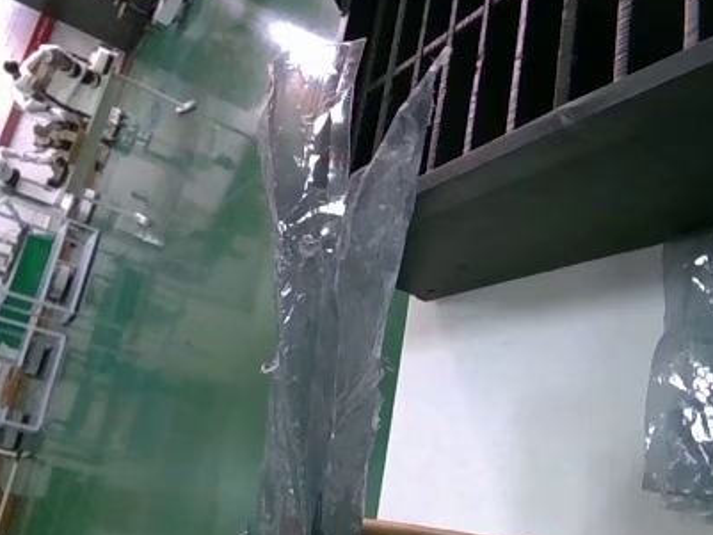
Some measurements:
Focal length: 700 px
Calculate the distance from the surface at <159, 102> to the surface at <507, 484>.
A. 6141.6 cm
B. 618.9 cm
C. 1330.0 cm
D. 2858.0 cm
B
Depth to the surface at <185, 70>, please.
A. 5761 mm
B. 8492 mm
A
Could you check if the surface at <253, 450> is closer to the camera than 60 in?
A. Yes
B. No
B
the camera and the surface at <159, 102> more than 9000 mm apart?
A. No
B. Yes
A
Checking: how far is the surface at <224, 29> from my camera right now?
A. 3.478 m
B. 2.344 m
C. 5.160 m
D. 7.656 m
C
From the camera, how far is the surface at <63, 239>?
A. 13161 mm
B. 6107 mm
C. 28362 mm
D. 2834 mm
B
